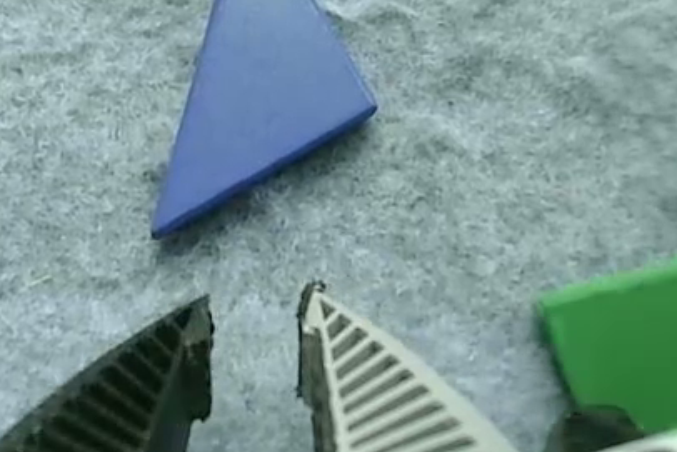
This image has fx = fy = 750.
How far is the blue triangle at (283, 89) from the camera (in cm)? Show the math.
True size ≈ 3.3 cm
Edge pixels: (197, 66), (372, 114)
Apparent size = √((372 - 197)² + (114 - 66)²) = 181 px
Distance from the camera = focal length × true size / apparent size = 750 × 3.3 / 181 = 13.7 cm
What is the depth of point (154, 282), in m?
0.141
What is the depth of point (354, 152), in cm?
14.2
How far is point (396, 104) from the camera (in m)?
0.143
